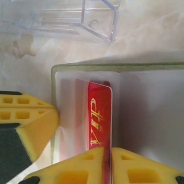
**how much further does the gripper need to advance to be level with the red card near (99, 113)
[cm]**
1.5cm

